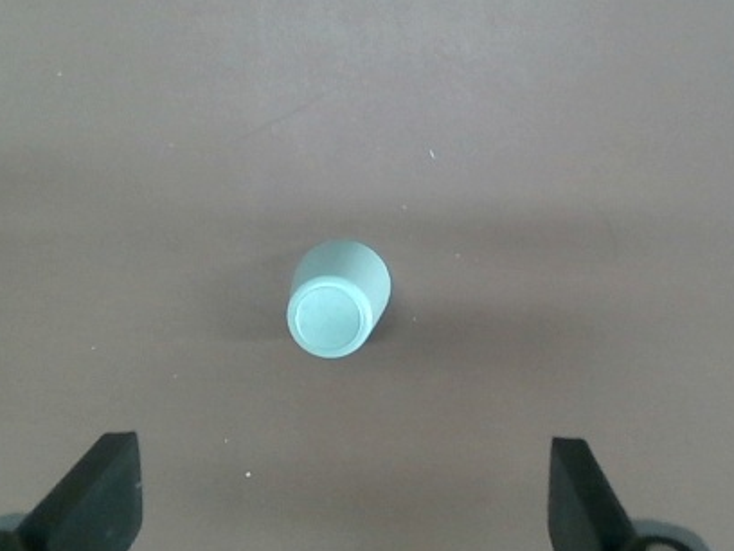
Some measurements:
Operator: Tell me the width of the light blue cup at pixel (340, 292) in the real world. In m, please. Reply in plain English.
Robot: Looks like 0.063 meters.
